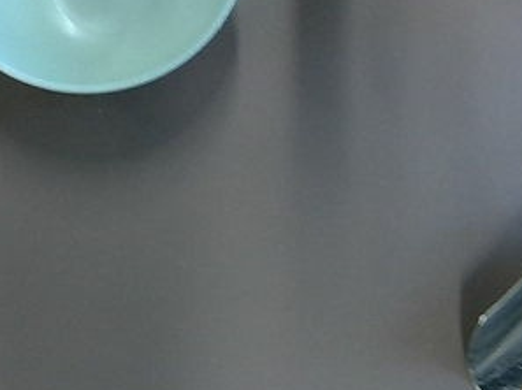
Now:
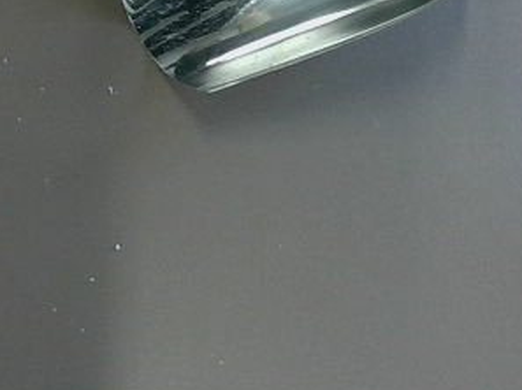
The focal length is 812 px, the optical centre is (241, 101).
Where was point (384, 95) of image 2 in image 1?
out of view
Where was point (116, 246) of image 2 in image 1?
out of view
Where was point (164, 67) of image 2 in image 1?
out of view
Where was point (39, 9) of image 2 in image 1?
[386, 374]
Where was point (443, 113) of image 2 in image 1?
out of view
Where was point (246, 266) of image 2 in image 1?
out of view
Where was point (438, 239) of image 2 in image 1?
out of view
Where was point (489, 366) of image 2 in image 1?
out of view
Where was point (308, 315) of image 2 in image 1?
out of view
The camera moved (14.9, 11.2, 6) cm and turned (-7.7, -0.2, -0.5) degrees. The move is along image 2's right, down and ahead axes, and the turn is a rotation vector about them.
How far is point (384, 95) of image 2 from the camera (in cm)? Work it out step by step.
In image 1: out of view, so can't triangulate
Estimated depth ~ 32.9 cm
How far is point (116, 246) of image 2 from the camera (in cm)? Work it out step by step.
In image 1: out of view, so can't triangulate
Estimated depth ~ 32.5 cm
